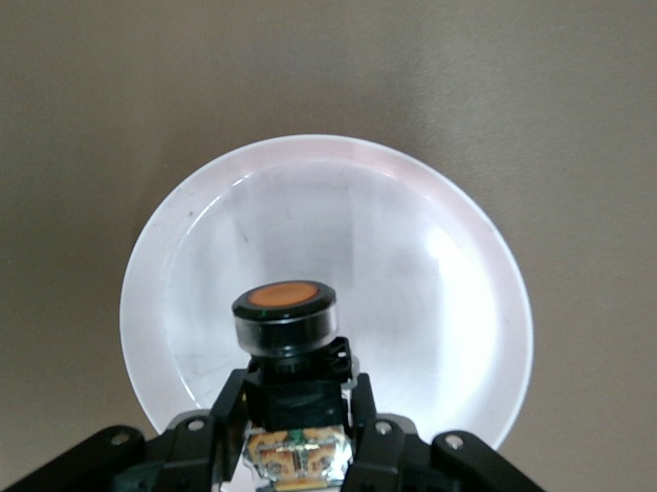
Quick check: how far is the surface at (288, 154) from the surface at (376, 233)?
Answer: 5.2 cm
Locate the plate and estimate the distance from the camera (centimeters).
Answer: (443, 288), 18.1 cm
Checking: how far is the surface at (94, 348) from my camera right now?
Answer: 21.6 cm
